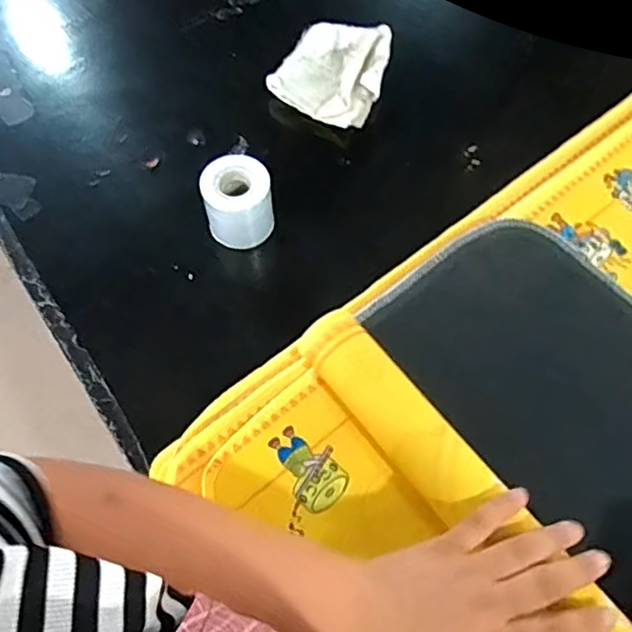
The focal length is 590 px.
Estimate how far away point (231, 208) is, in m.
0.55
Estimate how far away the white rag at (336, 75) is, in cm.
68.2
